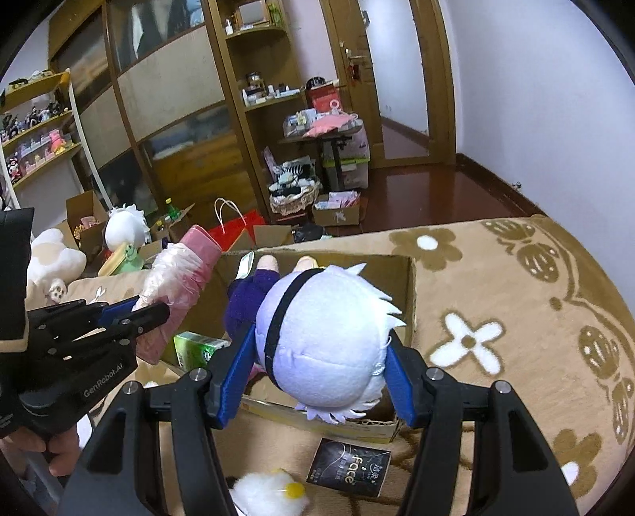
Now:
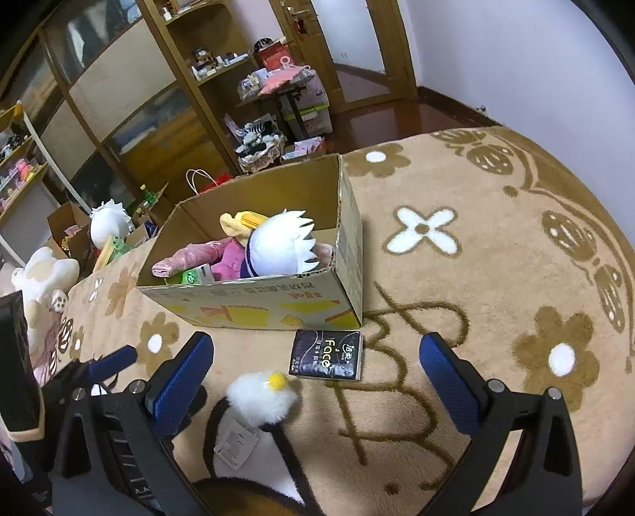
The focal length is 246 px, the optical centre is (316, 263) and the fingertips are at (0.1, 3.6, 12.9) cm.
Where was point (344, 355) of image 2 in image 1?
[370, 474]
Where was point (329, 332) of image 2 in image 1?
[358, 448]
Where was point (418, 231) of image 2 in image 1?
[464, 344]
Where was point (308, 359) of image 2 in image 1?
[331, 473]
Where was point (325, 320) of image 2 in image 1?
[357, 437]
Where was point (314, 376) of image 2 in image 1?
[333, 488]
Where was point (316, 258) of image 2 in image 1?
[378, 399]
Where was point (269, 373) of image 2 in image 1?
[285, 480]
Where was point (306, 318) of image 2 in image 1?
[336, 432]
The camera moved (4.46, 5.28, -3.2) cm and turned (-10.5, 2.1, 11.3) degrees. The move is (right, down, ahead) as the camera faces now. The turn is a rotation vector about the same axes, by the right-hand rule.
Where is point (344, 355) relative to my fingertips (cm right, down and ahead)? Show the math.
Same point in image 1: (370, 474)
Lens distortion: too large to triangulate
Depth by eye ≈ 20.5 cm
Right of the camera ≈ 2.4 cm
Down from the camera ≈ 8.1 cm
From the fingertips = (right, down, depth) - fingertips = (2.4, 8.1, 20.5) - (0.1, 3.6, 12.9) = (2.3, 4.5, 7.6) cm
Between the fingers? no
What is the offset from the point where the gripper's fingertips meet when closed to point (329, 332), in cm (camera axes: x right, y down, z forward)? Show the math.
Same point in image 1: (358, 448)
Lens distortion: too large to triangulate
Depth by eye ≈ 22.4 cm
Right of the camera ≈ 1.2 cm
Down from the camera ≈ 6.5 cm
From the fingertips = (right, down, depth) - fingertips = (1.2, 6.5, 22.4) - (0.1, 3.6, 12.9) = (1.1, 2.9, 9.5) cm
Between the fingers? no
